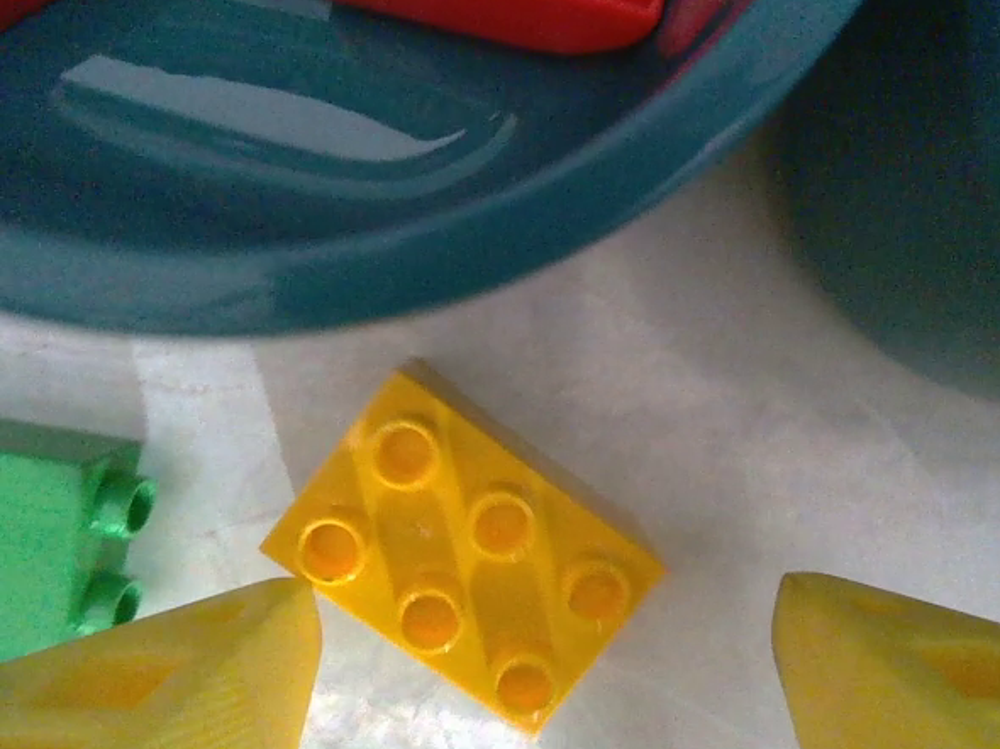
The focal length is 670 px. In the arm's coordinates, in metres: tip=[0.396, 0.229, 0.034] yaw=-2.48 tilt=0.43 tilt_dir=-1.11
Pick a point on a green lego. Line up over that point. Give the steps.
Green lego: pixel (60, 536)
Where the gripper would land: (539, 586)
Gap right in the image ~ -0.067 m
Gap up in the image ~ 0.012 m
Image right, in the arm's axes = (cos(yaw), sin(yaw)) = (cos(-2.48), sin(-2.48)) = (-0.789, -0.614)
Image up, in the arm's axes = (-sin(yaw), cos(yaw)) = (0.614, -0.789)
Move = gap right * image right + gap up * image up = -0.067 * (-0.789, -0.614) + 0.012 * (0.614, -0.789) = (0.060, 0.032) m
Target = tip + move = (0.396, 0.229) + (0.060, 0.032) = (0.456, 0.261) m
Length of the move = sqrt(0.060**2 + 0.032**2) = 0.068 m
Lined up before the move (within 0.02 m)? 0.068 >= 0.02, so no
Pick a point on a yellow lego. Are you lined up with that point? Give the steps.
Yellow lego: pixel (461, 558)
Where the gripper would land: (539, 586)
Gap right in the image ~ -0.011 m
Gap up in the image ~ 0.005 m
Image right, in the arm's axes = (cos(yaw), sin(yaw)) = (cos(-2.48), sin(-2.48)) = (-0.789, -0.614)
Image up, in the arm's axes = (-sin(yaw), cos(yaw)) = (0.614, -0.789)
Move = gap right * image right + gap up * image up = -0.011 * (-0.789, -0.614) + 0.005 * (0.614, -0.789) = (0.012, 0.003) m
Target = tip + move = (0.396, 0.229) + (0.012, 0.003) = (0.408, 0.232) m
Length of the move = sqrt(0.012**2 + 0.003**2) = 0.012 m
Lined up (within 0.02 m)? 0.012 < 0.02, so yes
